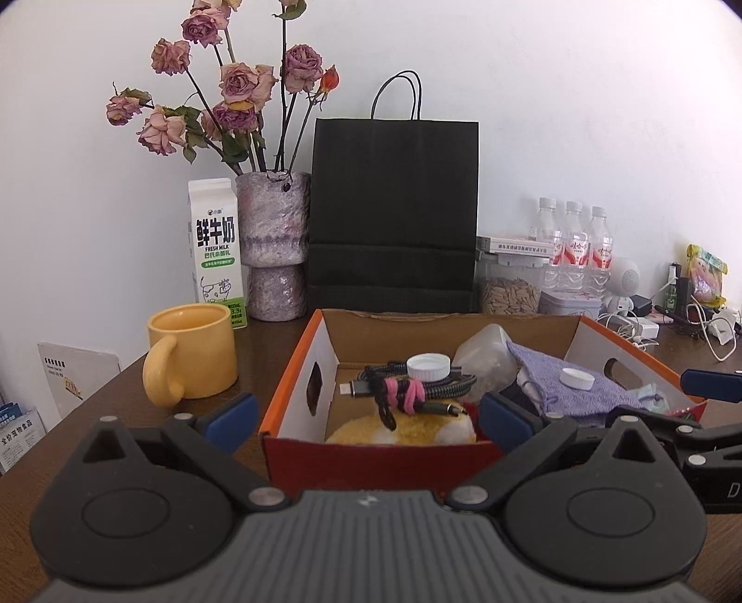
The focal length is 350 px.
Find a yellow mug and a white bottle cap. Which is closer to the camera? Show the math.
Yellow mug: at (191, 359), depth ≈ 30.1 cm
White bottle cap: at (426, 367), depth ≈ 22.7 cm
Comparison: 22.7 < 30.1
Closer to the camera: white bottle cap
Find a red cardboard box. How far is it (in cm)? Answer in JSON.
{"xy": [338, 342], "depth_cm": 38.8}
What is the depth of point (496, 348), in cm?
30.3
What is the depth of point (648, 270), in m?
0.603
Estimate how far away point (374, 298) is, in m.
0.532
